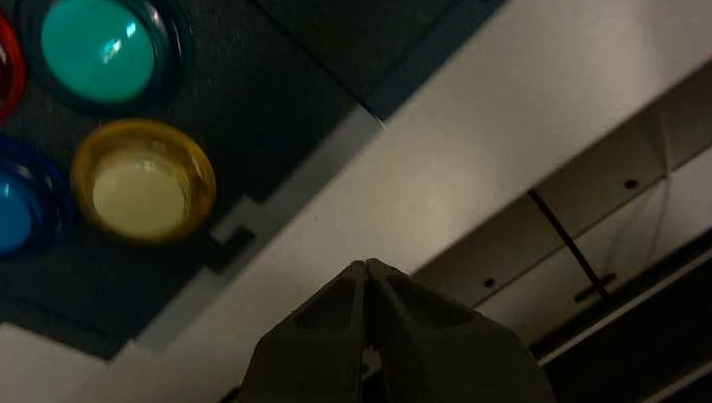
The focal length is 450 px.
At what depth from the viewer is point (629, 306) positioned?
30.5 centimetres

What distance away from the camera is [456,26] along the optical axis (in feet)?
0.38

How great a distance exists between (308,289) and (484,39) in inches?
6.34

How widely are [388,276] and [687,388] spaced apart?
245 millimetres

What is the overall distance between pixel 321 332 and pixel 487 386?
32 mm

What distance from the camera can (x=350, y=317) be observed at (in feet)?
0.31

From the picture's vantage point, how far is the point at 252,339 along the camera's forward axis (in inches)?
10.53

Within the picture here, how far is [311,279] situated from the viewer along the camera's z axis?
9.95 inches

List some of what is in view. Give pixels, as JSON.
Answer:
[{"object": "yellow round button", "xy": [142, 181]}]

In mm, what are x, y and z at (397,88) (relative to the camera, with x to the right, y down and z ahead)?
(11, -30, 120)

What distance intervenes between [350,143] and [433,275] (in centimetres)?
25.1

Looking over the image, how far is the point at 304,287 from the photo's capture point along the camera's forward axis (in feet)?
0.84

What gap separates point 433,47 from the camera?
0.382ft

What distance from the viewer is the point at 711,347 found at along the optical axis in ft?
0.87

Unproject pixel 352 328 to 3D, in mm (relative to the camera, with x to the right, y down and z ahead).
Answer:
(-1, 26, 90)
